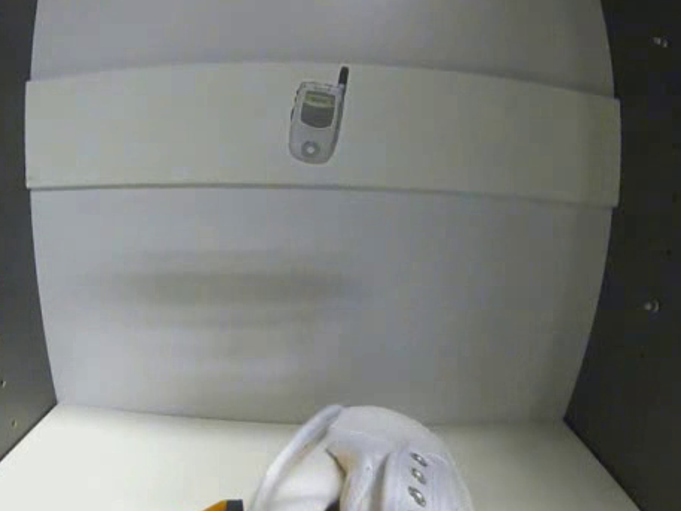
Query: Between the point at (450,124) and the point at (170,496), which is nearer the lens?
Result: The point at (170,496)
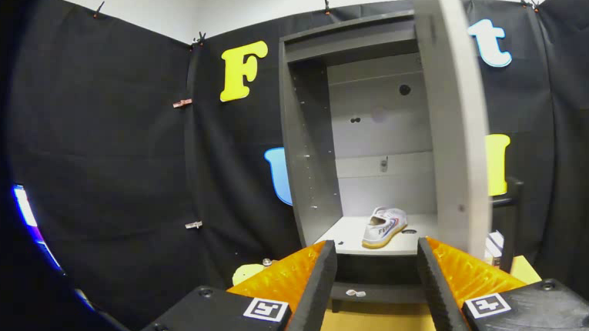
Query: Between the point at (351,130) and the cabinet at (308,155), which is nearer the lens?
Result: The cabinet at (308,155)
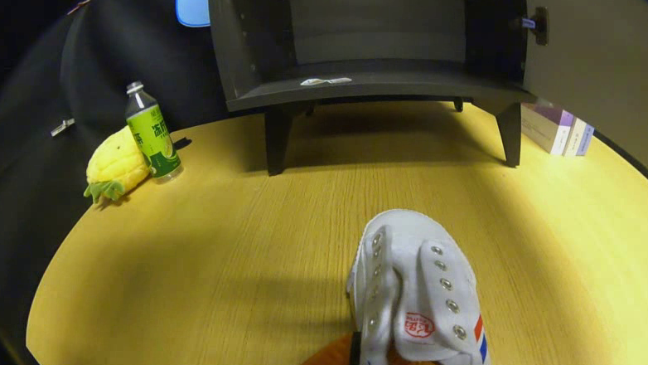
Query: Between the shoe cabinet at (370,21) and the point at (156,199), which is nearer the lens?
Result: The point at (156,199)
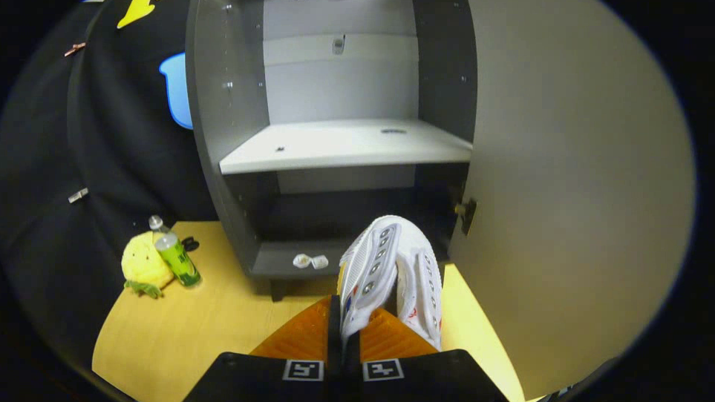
Query: Between the shoe cabinet at (340,104) and the desk at (199,334), which is nearer the lens?
Result: The desk
